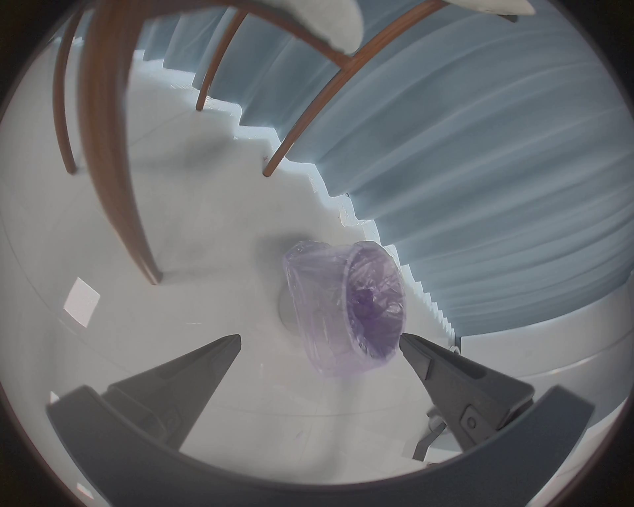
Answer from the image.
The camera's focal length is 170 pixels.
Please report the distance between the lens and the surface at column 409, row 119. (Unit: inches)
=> 14.5
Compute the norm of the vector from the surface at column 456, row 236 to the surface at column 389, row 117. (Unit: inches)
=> 24.1
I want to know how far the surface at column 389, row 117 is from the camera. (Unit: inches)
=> 16.0
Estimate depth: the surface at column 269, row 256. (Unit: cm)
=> 44.8
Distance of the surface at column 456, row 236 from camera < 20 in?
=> No
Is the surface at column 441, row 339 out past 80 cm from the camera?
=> Yes
